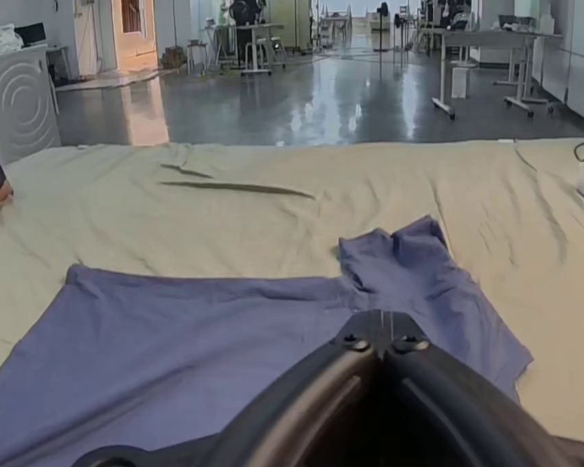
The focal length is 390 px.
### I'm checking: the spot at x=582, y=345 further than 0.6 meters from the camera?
No.

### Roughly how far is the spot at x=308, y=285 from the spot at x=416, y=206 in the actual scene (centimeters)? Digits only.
29.7

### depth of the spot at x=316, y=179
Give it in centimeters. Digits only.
86.8

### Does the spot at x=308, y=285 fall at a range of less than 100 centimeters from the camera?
Yes.

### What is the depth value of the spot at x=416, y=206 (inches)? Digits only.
28.1

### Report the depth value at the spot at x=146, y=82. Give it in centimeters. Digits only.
561.1

